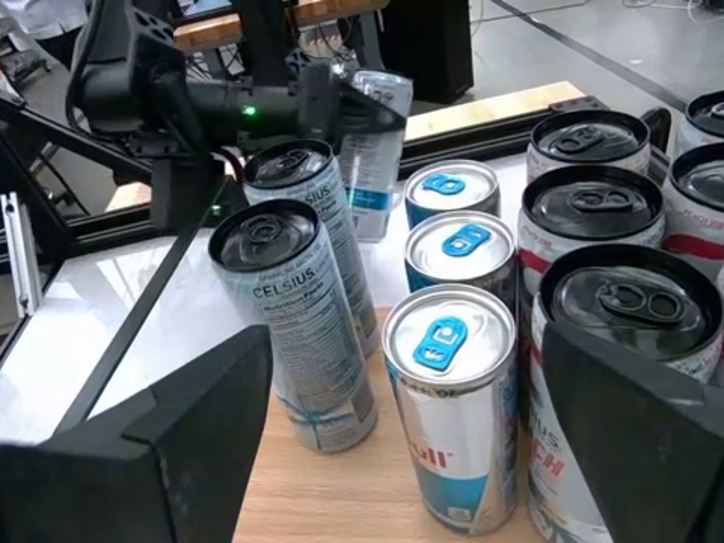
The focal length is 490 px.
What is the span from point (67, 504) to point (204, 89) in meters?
0.391

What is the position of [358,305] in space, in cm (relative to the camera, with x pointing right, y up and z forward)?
(-0.2, -2.3, 32.7)

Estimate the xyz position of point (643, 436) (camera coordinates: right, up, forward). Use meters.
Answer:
(0.044, -0.026, 0.076)

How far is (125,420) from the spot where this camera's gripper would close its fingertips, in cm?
6.2

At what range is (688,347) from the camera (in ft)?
0.485

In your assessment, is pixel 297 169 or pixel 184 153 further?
pixel 184 153

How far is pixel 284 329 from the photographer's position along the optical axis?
0.232 m

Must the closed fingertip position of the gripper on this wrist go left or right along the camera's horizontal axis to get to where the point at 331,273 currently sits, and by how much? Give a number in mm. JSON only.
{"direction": "left", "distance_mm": 26}

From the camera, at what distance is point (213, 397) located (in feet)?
0.242

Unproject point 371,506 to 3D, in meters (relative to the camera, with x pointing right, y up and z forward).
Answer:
(0.006, -0.136, 0.282)

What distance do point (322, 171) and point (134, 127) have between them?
0.188 m

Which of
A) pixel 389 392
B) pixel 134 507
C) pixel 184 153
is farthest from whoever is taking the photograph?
pixel 184 153

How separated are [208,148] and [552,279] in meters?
0.312

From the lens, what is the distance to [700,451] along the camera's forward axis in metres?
0.064

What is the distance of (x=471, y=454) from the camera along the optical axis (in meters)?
0.209

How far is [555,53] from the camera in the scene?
2781mm

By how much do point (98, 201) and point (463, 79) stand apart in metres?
1.952

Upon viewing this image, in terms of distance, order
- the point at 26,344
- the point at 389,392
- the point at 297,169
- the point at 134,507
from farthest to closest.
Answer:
the point at 26,344 → the point at 389,392 → the point at 297,169 → the point at 134,507

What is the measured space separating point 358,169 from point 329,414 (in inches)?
8.98

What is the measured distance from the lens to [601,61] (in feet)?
8.404

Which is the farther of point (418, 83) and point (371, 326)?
point (418, 83)

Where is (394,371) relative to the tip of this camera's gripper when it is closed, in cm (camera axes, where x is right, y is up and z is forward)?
(0.1, -2.1, 8.3)

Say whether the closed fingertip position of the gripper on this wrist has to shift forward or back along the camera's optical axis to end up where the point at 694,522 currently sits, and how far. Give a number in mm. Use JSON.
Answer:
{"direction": "back", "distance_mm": 43}

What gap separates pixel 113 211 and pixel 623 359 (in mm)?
727

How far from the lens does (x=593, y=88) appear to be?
7.675ft

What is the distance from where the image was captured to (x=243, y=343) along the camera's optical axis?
9.4 centimetres

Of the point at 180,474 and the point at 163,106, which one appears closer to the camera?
the point at 180,474
